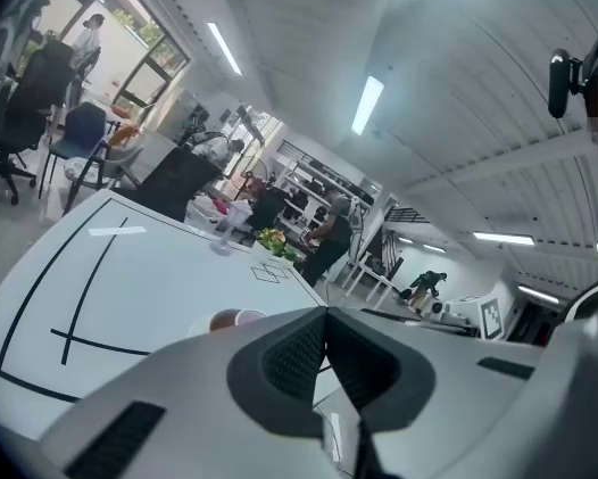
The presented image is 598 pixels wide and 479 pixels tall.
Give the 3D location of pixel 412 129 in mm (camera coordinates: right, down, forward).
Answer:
(1593, -1587, 1856)

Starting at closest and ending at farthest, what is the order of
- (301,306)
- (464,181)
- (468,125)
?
(301,306) → (468,125) → (464,181)

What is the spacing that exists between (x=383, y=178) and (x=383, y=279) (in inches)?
93.80

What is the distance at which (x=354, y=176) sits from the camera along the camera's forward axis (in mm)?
4264

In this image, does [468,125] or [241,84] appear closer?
[468,125]

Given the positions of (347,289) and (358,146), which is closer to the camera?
(358,146)

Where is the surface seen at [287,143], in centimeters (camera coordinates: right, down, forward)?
(-36.7, -252.0, 418.5)

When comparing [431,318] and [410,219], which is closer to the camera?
[431,318]

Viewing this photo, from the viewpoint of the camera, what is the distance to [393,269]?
496.1 cm

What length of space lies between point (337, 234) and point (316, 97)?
2.571 m

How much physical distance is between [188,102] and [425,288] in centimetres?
743.5

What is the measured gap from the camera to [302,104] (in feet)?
9.620

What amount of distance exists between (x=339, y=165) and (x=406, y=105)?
8.969ft

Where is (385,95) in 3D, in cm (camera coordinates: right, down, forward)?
(107.7, -187.4, 160.7)

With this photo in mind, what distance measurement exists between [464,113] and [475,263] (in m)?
4.266

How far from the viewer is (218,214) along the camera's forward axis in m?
2.456

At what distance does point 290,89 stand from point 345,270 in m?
4.165

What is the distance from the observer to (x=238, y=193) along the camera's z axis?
365.5 centimetres

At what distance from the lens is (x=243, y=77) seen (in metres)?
2.827

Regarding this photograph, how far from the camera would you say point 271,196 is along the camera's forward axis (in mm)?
3125

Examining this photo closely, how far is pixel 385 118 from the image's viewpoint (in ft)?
6.625

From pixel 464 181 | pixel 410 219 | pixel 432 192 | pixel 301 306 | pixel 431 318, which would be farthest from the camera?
pixel 410 219

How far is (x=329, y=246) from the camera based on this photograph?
1.981m
